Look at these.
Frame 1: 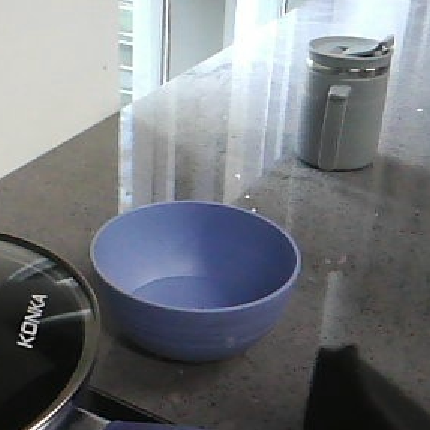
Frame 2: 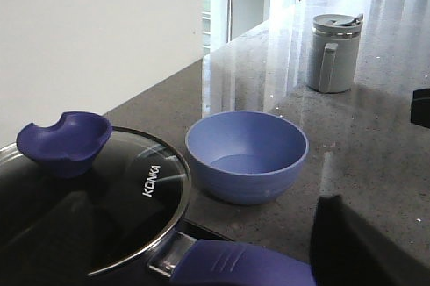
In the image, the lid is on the left.
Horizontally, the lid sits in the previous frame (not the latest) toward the left.
